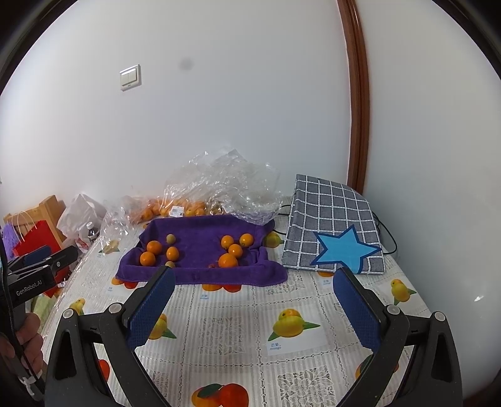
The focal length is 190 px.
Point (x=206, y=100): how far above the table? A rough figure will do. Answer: ~366mm
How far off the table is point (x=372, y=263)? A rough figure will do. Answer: ~26mm
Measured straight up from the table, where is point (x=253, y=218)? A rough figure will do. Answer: ~41mm
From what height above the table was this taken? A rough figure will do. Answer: ~313mm
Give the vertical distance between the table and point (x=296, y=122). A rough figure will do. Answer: ~269mm
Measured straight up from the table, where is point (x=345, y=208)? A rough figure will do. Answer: ~53mm
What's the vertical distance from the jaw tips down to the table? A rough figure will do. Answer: ~216mm
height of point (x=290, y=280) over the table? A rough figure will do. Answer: ~0mm
